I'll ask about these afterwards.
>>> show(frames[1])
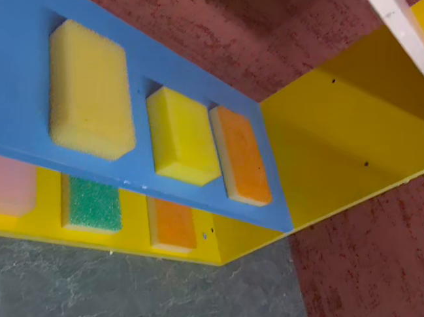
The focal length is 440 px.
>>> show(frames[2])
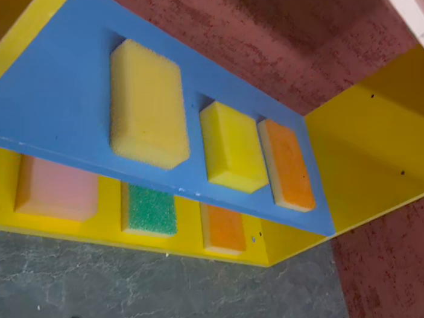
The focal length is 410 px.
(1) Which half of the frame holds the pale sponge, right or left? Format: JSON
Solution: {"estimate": "left"}
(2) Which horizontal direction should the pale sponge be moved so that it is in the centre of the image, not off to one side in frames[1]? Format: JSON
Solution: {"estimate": "right"}
